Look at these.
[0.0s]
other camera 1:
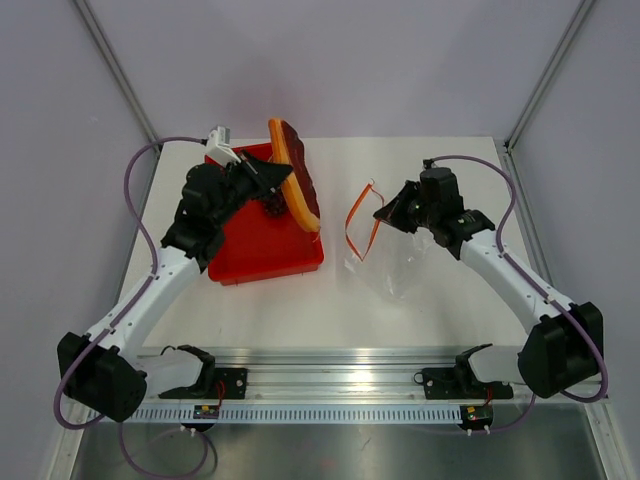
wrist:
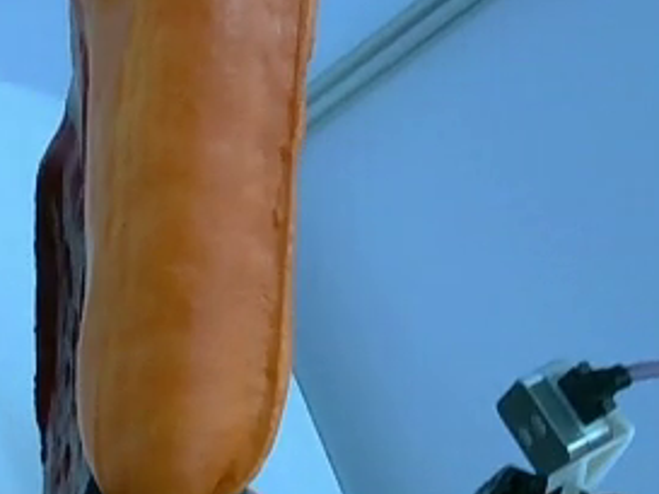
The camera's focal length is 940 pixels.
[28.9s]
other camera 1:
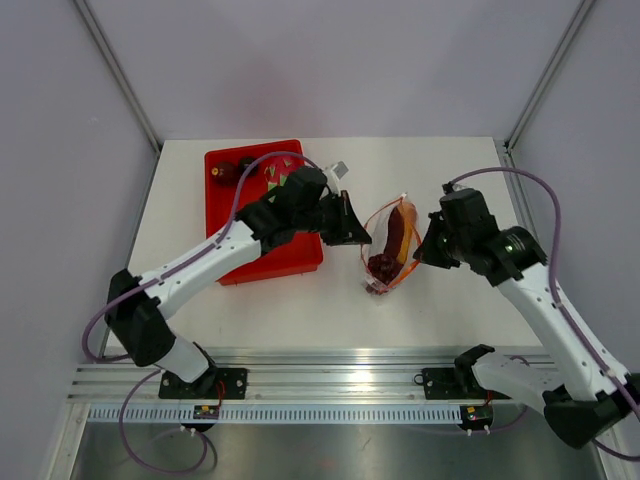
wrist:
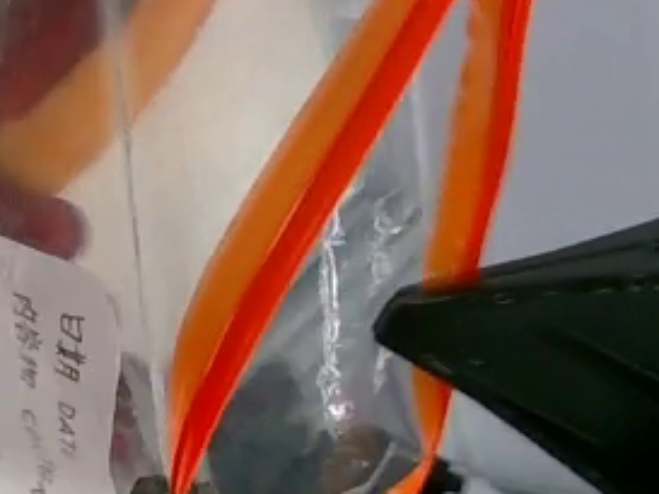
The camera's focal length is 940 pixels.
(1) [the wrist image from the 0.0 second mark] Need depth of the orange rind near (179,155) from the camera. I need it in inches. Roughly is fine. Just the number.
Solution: 4
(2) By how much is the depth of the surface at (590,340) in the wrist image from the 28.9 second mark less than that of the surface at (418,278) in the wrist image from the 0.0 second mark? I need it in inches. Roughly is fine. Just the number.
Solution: 28
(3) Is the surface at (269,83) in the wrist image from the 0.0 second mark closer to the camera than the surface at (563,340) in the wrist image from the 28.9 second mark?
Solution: yes
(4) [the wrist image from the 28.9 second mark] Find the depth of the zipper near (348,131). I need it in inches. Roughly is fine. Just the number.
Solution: 6
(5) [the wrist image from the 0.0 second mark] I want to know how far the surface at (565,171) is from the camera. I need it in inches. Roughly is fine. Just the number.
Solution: 34
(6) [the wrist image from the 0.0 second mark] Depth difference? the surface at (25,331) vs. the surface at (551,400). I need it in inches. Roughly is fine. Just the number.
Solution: 8
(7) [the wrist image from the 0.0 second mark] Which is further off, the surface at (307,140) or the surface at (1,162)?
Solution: surface at (307,140)
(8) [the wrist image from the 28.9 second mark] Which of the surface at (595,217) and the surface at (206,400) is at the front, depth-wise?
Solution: surface at (206,400)
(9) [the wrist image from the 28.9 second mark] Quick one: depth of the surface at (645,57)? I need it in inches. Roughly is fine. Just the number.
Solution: 25
